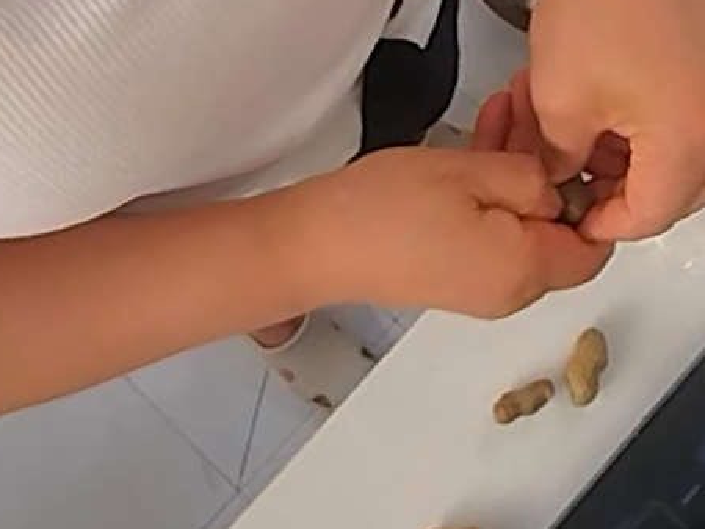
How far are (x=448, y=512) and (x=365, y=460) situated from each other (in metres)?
0.05

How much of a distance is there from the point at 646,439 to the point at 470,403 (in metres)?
0.09

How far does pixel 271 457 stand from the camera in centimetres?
134.7

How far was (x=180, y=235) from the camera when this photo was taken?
0.36 metres

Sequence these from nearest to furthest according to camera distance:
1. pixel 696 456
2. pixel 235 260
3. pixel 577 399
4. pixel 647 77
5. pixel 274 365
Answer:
1. pixel 647 77
2. pixel 235 260
3. pixel 696 456
4. pixel 577 399
5. pixel 274 365

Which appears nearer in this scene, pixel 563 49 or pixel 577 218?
pixel 563 49

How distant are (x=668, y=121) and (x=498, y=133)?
0.348 ft

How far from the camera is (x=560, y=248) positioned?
1.193ft

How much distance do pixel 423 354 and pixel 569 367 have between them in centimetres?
7.7

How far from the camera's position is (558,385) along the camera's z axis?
0.51 meters

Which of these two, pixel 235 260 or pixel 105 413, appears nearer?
pixel 235 260

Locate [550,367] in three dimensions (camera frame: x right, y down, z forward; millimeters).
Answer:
(104, 54, 514)

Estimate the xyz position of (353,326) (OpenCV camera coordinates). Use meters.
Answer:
(0.003, 0.081, 1.326)

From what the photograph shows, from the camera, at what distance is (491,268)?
350 mm

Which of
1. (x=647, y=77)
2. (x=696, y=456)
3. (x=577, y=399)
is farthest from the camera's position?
(x=577, y=399)

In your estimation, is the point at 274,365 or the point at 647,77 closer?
the point at 647,77

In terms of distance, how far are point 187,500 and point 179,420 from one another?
0.10m

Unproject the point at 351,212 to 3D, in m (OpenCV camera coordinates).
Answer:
(0.000, -0.019, 0.357)

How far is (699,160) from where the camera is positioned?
1.030 ft

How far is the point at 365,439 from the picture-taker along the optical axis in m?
0.52

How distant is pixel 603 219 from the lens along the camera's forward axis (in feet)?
1.19

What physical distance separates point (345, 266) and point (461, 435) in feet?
0.63

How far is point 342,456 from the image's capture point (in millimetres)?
524
